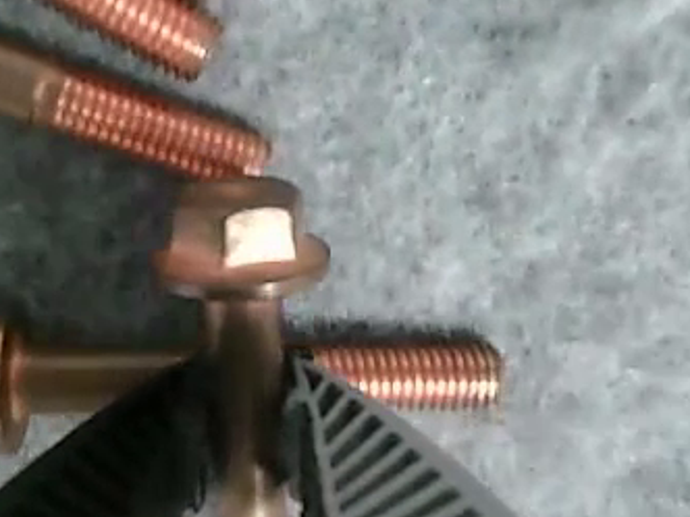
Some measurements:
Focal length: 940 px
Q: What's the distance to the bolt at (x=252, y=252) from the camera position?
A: Approximately 10.6 centimeters.
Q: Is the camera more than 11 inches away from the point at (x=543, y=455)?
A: No.
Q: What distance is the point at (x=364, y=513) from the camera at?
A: Approximately 9.5 centimeters.
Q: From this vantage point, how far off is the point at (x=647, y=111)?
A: Approximately 12.3 centimeters.
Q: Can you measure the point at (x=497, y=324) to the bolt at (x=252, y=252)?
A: Approximately 4.1 centimeters.
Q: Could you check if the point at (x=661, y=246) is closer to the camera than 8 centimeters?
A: No.
